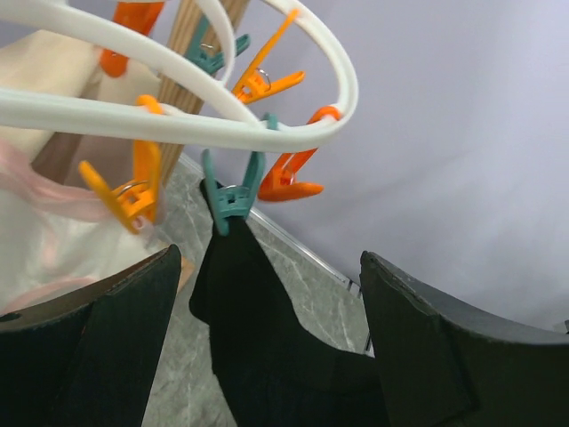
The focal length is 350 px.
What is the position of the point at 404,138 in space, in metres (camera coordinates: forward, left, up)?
(0.589, -0.205, 0.132)

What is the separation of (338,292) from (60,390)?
28.22 inches

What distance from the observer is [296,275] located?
727 millimetres

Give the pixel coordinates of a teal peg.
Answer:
(229,190)

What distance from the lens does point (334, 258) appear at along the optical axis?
82.3 cm

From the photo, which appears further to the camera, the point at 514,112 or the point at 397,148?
the point at 397,148

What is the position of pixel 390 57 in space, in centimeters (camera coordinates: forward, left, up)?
(52.6, -16.3, 24.1)

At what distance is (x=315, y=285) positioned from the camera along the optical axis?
2.413 ft

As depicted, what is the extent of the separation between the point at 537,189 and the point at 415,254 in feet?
0.816

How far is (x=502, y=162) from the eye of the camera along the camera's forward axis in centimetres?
55.1

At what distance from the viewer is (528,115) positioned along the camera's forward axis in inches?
19.71

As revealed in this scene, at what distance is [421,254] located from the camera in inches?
28.23

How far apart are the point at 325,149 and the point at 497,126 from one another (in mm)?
281

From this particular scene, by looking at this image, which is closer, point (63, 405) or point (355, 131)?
point (63, 405)

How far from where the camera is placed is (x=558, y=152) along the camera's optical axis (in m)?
0.513

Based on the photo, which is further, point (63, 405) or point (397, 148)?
point (397, 148)

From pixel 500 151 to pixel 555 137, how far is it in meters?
0.070

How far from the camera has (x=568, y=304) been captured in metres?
0.656
